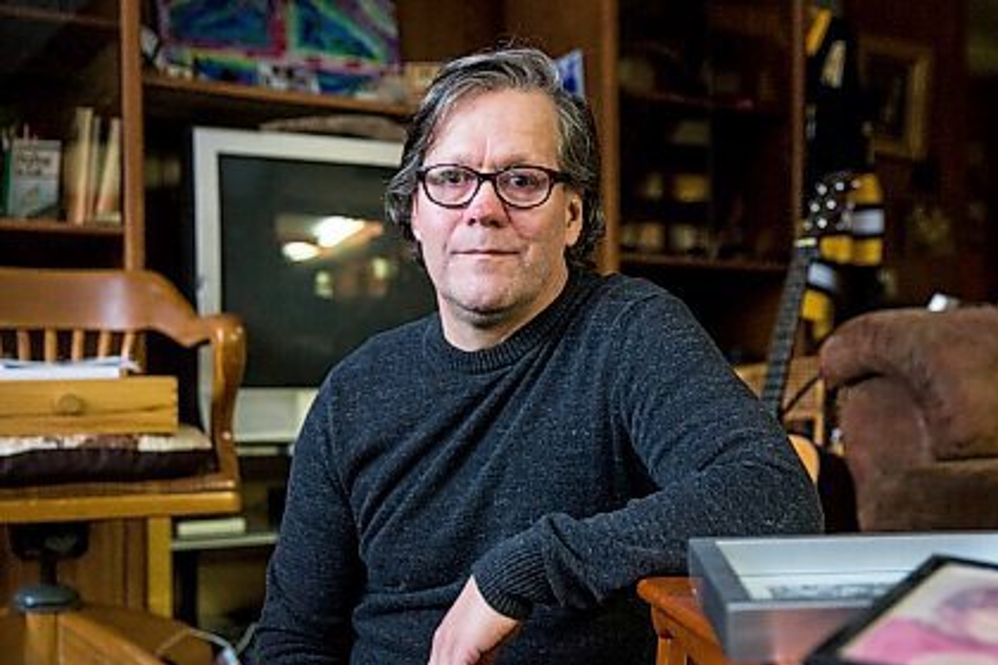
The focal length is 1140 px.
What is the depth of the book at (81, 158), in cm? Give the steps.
Edge pixels: (83, 107), (74, 225)
Actual span ≈ 24.0 cm
Apparent span = √((83 - 74)² + (225 - 107)²) = 118 px
Distance = focal length × actual span / apparent span = 1140 × 24.0 / 118 = 231.9 cm
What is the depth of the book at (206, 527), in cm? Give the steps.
Edge pixels: (175, 530), (247, 525)
Actual span ≈ 15.4 cm
Apparent span = √((247 - 175)² + (530 - 525)²) = 72 px
Distance = focal length × actual span / apparent span = 1140 × 15.4 / 72 = 243.8 cm
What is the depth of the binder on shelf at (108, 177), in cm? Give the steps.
Edge pixels: (110, 118), (108, 222)
Actual span ≈ 21.1 cm
Apparent span = √((110 - 108)² + (222 - 118)²) = 104 px
Distance = focal length × actual span / apparent span = 1140 × 21.1 / 104 = 231.3 cm
